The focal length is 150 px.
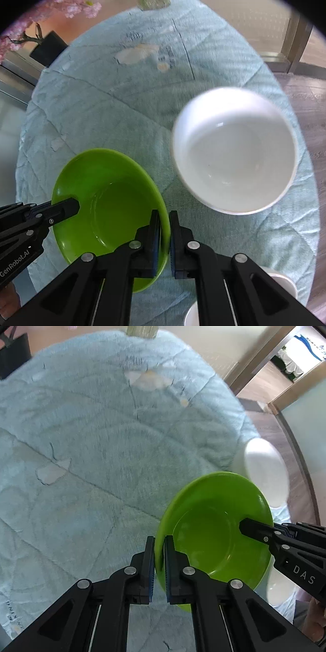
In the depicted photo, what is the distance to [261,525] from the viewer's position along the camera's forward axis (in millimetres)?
124

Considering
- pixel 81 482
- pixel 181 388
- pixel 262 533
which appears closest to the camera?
pixel 262 533

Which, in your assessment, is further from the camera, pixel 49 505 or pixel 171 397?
pixel 171 397

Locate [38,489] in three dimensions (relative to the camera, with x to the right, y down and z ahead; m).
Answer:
(-0.142, -0.002, 0.134)

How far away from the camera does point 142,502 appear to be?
0.534 feet

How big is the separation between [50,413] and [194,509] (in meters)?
0.228

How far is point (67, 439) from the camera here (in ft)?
0.508

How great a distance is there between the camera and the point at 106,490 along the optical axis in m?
0.156

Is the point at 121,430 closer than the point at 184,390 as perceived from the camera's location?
Yes

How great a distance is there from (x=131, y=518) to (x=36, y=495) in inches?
4.62

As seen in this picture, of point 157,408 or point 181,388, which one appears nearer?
point 157,408

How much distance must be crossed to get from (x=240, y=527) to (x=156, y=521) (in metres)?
0.093

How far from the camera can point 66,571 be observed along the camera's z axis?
0.123 metres

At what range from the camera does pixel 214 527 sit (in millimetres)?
153

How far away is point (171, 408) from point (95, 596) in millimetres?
228

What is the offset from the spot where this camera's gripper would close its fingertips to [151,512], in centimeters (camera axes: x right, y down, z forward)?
(-1.0, -1.9, 3.5)

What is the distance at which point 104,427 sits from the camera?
0.171 m

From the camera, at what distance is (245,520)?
0.472ft

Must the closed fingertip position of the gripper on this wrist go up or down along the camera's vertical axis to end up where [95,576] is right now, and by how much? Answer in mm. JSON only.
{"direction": "down", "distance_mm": 46}

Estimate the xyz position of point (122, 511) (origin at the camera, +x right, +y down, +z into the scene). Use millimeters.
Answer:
(-42, 23, 155)

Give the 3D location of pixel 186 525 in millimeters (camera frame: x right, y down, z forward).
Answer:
(23, 35, 146)

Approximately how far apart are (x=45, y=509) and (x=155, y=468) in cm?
13.5

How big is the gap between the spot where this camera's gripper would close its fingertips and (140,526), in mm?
36

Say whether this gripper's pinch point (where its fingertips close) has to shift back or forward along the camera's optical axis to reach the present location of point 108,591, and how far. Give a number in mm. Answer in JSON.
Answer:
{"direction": "back", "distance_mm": 74}

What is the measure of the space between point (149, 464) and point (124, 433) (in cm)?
5.1

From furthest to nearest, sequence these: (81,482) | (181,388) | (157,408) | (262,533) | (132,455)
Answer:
(181,388) → (157,408) → (132,455) → (81,482) → (262,533)

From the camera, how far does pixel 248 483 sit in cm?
12.3
